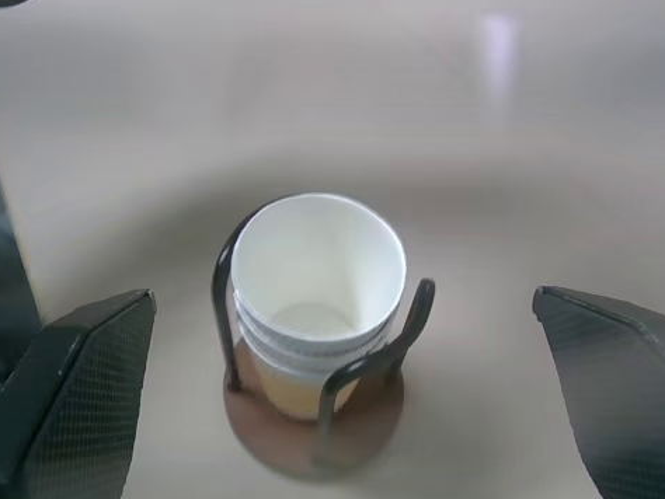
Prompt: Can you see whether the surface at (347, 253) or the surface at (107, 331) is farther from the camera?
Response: The surface at (347, 253).

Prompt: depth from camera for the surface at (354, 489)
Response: Roughly 29.1 cm from the viewpoint.

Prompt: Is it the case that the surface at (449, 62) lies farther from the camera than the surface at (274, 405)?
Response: Yes

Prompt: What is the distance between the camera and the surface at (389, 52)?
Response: Depth: 51.4 cm.

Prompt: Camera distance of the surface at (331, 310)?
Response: 27.1 cm from the camera.

